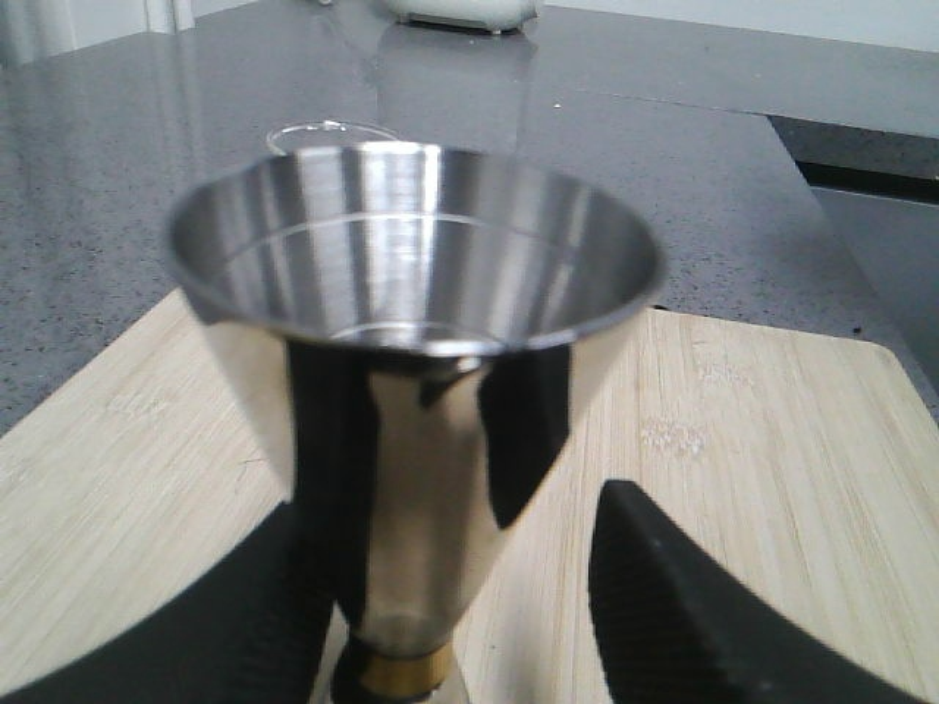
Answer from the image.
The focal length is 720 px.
Question: How far away from the fingertips is the jigger at (415,308)?
(a) 24 mm
(b) 40 mm
(c) 67 mm
(d) 110 mm
Answer: b

